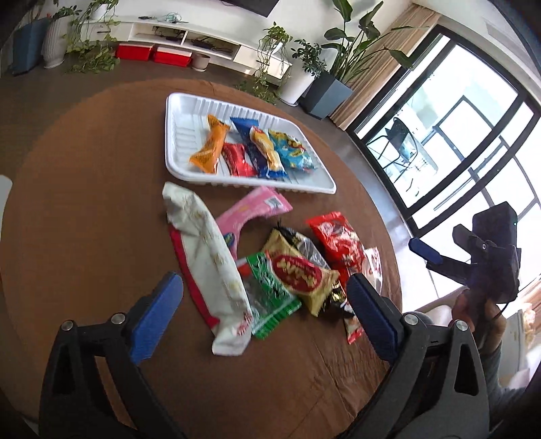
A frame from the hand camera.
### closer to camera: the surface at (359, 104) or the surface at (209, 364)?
The surface at (209, 364)

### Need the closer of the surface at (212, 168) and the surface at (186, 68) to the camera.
The surface at (212, 168)

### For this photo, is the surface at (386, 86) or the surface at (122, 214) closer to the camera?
The surface at (122, 214)

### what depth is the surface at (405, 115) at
Approximately 198 centimetres

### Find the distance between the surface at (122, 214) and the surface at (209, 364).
Approximately 17 centimetres

